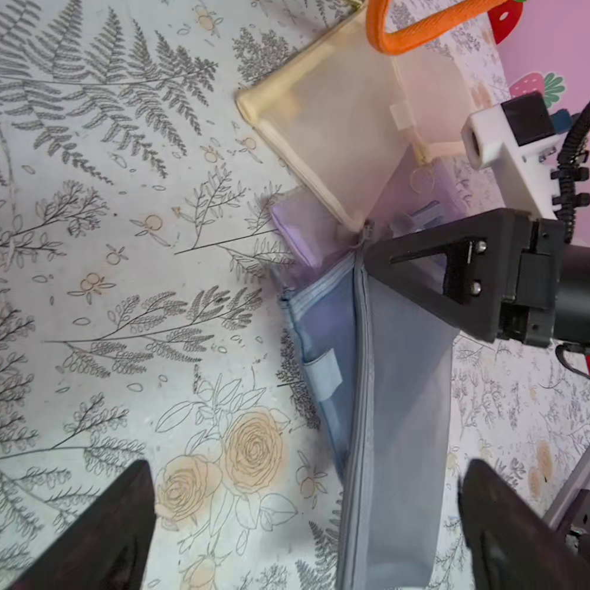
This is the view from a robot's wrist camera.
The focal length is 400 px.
Prompt: how much further forward from the fingertips to the lilac pouch at (x=294, y=229)
(in cm) A rough figure will do. Say it as you would aloud.
Response: eighteen centimetres

Prompt: Relative to my gripper, is the lilac pouch at (x=294, y=229) on the left or the right?
Response: left

